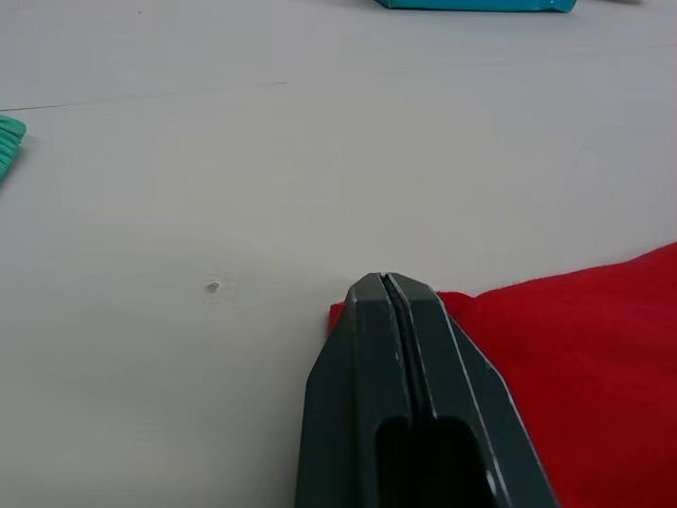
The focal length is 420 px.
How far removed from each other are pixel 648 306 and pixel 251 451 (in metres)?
0.11

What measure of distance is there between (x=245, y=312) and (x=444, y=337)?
52mm

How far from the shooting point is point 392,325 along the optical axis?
2.61 inches

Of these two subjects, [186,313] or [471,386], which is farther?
[186,313]

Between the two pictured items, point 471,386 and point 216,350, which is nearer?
point 471,386

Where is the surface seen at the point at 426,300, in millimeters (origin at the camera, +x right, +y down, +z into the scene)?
(16, 8, 74)

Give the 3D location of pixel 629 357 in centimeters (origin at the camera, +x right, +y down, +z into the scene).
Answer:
(6.8, 2.4, 9.5)

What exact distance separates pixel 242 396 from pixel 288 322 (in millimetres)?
21

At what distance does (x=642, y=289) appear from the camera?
11.3 centimetres

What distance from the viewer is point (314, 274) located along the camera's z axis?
4.31 inches

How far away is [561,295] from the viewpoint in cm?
10.5

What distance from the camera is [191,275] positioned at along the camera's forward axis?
106 millimetres

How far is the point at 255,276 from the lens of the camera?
0.353 feet

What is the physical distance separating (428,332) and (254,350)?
1.71 inches

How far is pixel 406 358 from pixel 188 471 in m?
0.04

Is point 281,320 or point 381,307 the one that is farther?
point 281,320

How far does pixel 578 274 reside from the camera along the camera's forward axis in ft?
0.38

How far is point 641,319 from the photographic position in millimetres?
105

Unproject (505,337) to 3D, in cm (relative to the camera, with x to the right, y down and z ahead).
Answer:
(3.7, 1.9, 9.2)

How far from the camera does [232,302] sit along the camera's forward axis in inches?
4.00
